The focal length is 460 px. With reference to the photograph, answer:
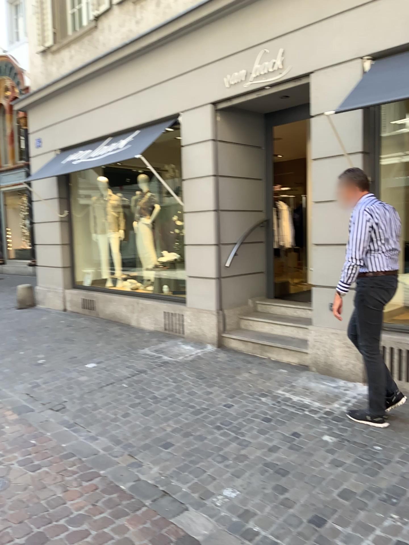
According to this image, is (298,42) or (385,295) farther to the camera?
(298,42)

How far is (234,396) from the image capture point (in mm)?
3975

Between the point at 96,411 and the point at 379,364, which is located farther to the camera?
the point at 96,411

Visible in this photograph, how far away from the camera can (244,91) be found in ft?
16.1

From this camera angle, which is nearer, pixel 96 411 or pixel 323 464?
pixel 323 464

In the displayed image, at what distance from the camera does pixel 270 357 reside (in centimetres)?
495

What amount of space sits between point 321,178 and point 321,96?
0.76 metres

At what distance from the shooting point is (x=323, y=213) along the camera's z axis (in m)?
4.33

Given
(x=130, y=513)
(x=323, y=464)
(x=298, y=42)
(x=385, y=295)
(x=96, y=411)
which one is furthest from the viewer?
(x=298, y=42)

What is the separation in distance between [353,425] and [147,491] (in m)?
1.60

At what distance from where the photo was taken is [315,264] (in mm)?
4465

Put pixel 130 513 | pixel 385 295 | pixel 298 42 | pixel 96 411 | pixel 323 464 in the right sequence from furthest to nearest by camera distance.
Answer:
pixel 298 42
pixel 96 411
pixel 385 295
pixel 323 464
pixel 130 513

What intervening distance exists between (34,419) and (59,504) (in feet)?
4.13

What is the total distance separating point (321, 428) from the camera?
3.33m

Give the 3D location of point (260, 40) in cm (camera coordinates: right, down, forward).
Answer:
(56, -239, 472)

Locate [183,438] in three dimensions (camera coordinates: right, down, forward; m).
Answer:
(-0.16, 1.20, 3.26)

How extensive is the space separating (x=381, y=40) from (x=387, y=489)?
3.41m

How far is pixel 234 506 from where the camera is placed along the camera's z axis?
2484 mm

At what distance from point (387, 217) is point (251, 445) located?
185 cm

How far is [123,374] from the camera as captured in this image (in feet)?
15.1

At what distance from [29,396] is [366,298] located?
301cm

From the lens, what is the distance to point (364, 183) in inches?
127

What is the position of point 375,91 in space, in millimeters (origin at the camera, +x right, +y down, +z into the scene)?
(1238, -1310, 3328)
